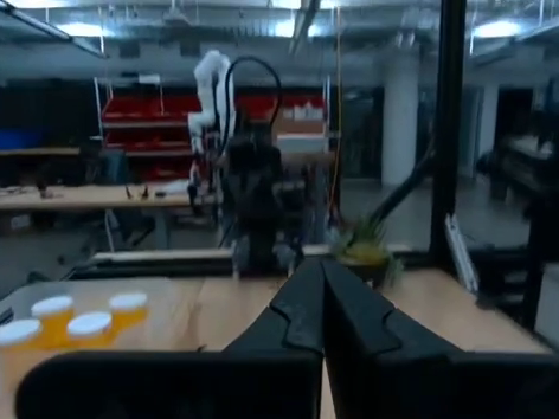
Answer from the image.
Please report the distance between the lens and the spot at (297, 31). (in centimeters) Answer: The depth is 438.1 cm.
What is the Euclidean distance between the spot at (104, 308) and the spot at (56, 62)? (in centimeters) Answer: About 487.5 cm, straight-line.
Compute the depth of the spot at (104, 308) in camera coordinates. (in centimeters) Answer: Estimated at 52.8 cm.
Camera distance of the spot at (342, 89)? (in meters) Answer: That's 4.569 m.
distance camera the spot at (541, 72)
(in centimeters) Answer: Looks like 428.7 cm.
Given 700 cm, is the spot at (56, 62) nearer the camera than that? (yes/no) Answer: Yes
